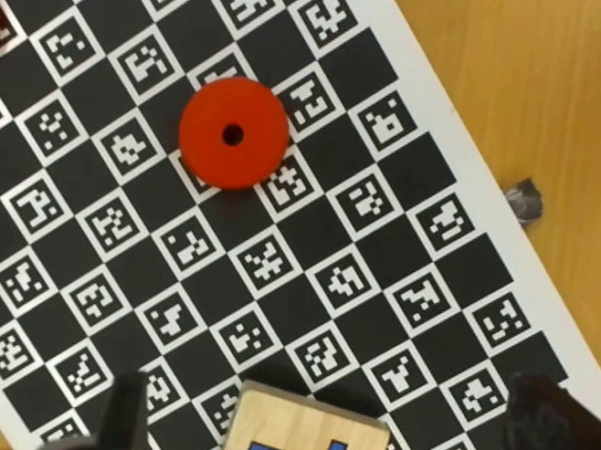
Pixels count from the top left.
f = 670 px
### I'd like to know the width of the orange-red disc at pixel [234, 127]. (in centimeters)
3.6 cm

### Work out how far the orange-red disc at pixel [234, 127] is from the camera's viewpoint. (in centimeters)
22.4 cm

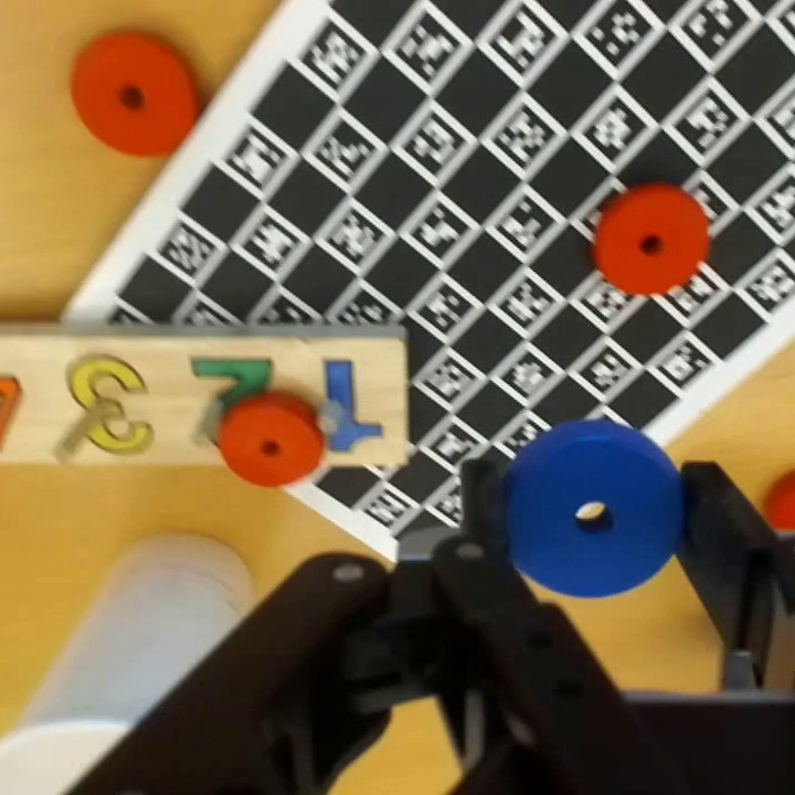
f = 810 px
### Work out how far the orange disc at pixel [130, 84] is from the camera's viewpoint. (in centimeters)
24.1 cm

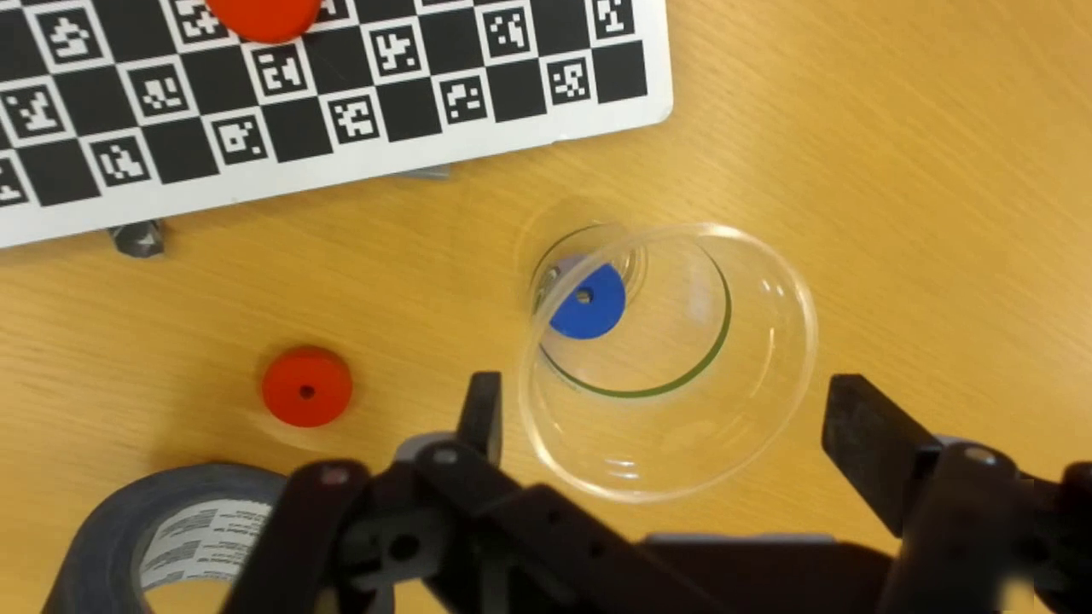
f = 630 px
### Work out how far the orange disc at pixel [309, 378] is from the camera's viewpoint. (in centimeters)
27.1 cm

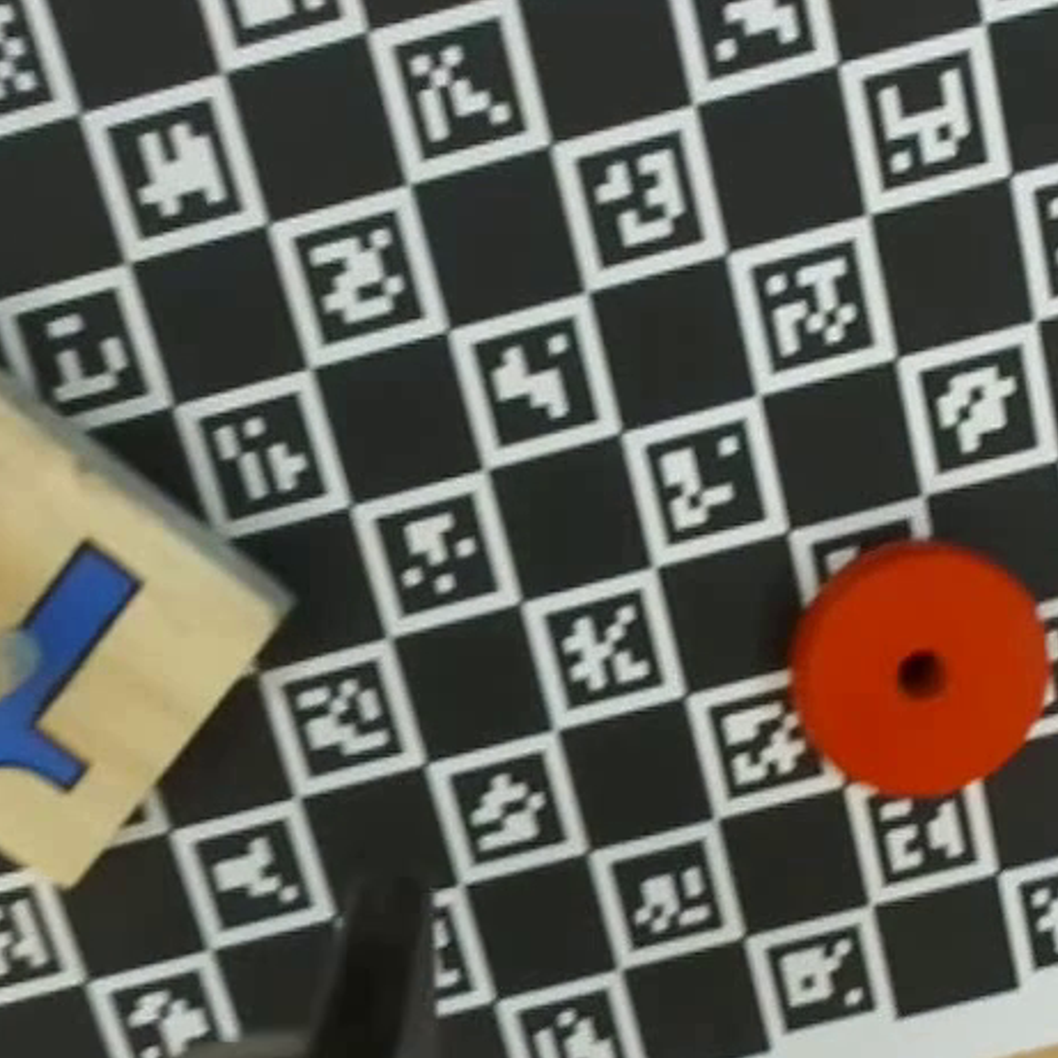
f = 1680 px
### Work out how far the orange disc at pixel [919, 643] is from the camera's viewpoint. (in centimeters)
23.8 cm

